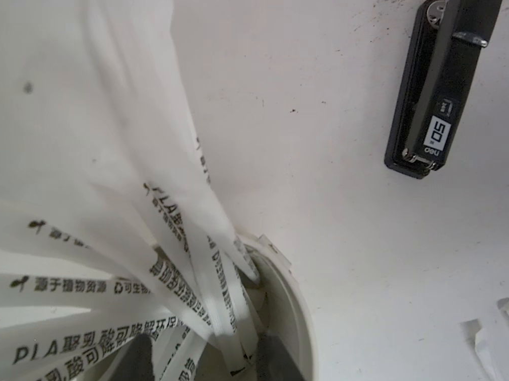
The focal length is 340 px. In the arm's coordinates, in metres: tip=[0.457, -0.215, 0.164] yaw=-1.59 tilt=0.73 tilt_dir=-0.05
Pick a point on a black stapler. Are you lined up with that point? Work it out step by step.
Black stapler: at (456, 20)
Spot straight below the gripper: (210, 319)
Offset right in the image: about 0.174 m
Offset up in the image: about 0.171 m
Image right, in the arm's axes = (cos(yaw), sin(yaw)) = (cos(-1.59), sin(-1.59)) = (-0.019, -1.000)
Image up, in the arm's axes = (-sin(yaw), cos(yaw)) = (1.000, -0.019)
Move = offset right * image right + offset up * image up = 0.174 * (-0.019, -1.000) + 0.171 * (1.000, -0.019) = (0.168, -0.177) m
New position = tip + move = (0.457, -0.215) + (0.168, -0.177) = (0.625, -0.392) m
Distance to move = sqrt(0.168^2 + (-0.177)^2) = 0.244 m
Lined up (within 0.02 m)? 0.244 >= 0.02, so no
